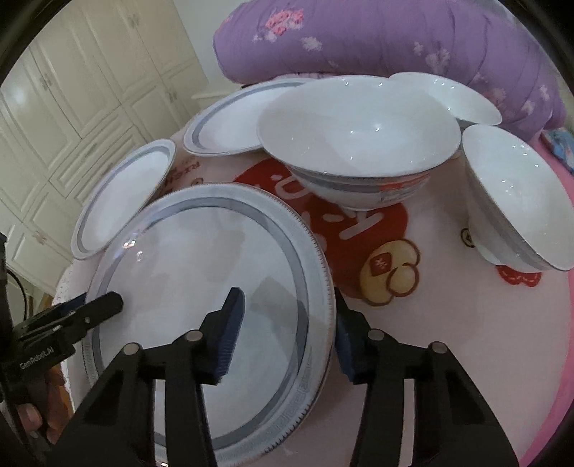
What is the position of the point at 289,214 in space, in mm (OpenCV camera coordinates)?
(4, -11, 123)

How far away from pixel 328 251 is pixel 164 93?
6.080ft

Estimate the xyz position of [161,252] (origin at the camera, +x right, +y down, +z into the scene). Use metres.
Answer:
(-0.098, 0.014, 0.161)

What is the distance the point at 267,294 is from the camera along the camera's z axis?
12.0 cm

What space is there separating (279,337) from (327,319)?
32mm

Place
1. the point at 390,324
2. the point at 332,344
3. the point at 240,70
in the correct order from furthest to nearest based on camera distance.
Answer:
the point at 240,70 → the point at 390,324 → the point at 332,344

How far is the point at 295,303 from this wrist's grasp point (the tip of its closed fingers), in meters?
0.022

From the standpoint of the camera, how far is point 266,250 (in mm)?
131

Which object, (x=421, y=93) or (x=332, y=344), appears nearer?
(x=332, y=344)

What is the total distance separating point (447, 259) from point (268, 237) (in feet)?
0.392

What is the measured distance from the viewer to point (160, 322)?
0.448 ft

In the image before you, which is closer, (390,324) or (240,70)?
(390,324)

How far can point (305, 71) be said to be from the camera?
1.487ft

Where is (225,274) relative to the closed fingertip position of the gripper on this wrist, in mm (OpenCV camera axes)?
(-39, -11, 13)

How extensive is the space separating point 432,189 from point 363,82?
10.2cm

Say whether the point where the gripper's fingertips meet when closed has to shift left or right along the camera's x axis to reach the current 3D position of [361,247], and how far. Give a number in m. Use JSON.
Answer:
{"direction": "right", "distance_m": 0.050}

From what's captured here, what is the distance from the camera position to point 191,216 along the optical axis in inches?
6.27

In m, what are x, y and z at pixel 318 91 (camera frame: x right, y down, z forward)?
(0.028, -0.110, 0.143)

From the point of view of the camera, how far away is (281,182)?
18.8cm

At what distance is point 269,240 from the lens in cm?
13.1

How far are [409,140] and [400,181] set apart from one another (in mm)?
75

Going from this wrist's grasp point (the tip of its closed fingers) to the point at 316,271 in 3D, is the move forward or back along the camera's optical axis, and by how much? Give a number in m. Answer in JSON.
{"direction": "back", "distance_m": 0.028}

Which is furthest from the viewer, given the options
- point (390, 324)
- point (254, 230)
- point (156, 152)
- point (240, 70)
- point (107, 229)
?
point (240, 70)

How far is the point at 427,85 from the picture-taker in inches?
6.25

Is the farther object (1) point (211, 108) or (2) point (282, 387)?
(1) point (211, 108)

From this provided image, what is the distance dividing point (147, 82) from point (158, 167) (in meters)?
1.602

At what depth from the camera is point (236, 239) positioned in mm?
144
